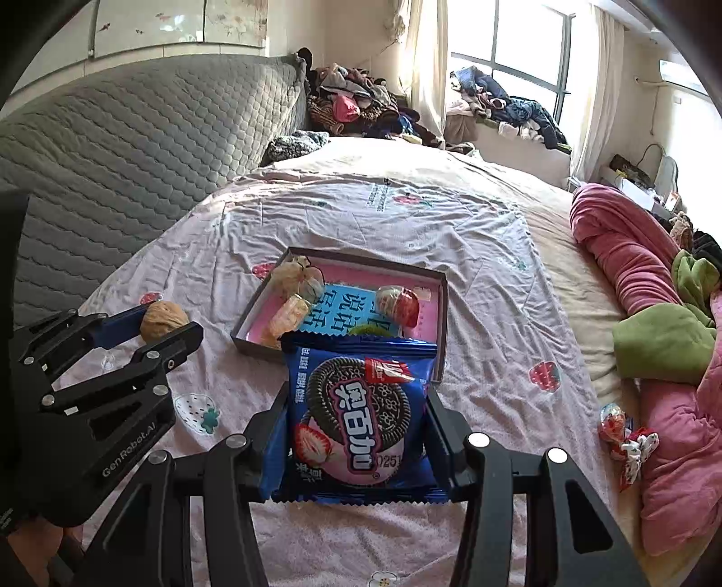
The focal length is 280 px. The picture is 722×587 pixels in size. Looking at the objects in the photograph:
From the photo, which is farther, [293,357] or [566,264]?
[566,264]

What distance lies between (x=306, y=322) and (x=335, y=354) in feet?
1.08

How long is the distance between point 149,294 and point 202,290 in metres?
0.13

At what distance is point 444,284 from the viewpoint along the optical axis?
463 millimetres

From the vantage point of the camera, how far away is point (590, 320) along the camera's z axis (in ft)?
1.47

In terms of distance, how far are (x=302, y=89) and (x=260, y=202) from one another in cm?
114.5

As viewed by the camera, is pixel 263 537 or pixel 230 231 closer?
pixel 263 537

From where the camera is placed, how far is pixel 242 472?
64mm

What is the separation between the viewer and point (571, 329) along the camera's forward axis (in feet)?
1.41

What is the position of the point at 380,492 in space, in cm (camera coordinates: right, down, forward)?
(0.8, 6.5, 8.7)

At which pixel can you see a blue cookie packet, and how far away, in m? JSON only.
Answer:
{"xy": [358, 417], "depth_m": 0.092}

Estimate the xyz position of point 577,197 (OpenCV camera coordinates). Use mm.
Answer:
(724, -390, 637)

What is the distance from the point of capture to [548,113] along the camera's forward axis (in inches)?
67.09

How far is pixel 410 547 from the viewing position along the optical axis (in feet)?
0.67

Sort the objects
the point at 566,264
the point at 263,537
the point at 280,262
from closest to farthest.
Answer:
the point at 263,537, the point at 280,262, the point at 566,264

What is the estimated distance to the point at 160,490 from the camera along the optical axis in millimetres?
48

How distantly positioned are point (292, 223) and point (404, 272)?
0.971 ft

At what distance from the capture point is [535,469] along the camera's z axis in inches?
2.45
